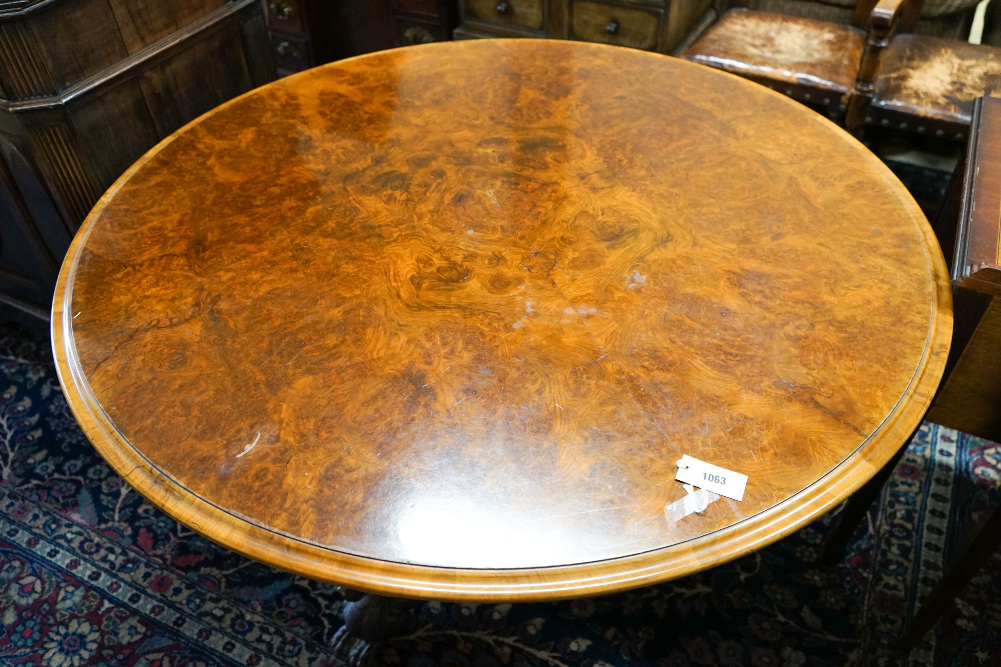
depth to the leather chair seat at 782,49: 2.49 metres
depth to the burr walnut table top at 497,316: 1.45 metres
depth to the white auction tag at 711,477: 1.26 metres
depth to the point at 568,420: 1.32 metres
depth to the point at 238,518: 1.23 metres
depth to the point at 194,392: 1.34 metres
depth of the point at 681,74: 1.94 metres
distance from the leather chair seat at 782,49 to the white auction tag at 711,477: 1.54 metres
